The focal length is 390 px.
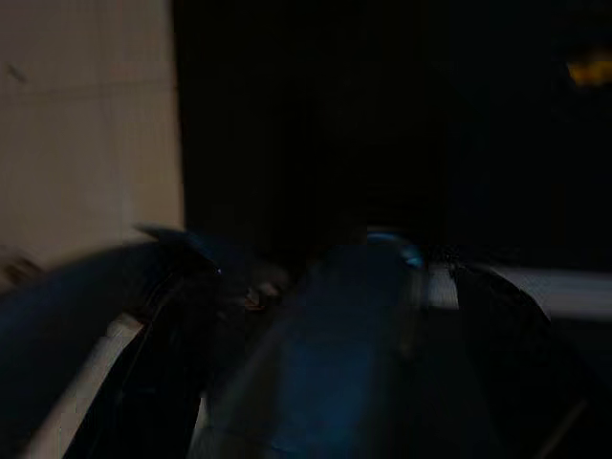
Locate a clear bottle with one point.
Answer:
[336, 362]

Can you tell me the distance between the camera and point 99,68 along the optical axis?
848 mm

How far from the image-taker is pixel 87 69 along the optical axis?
860mm
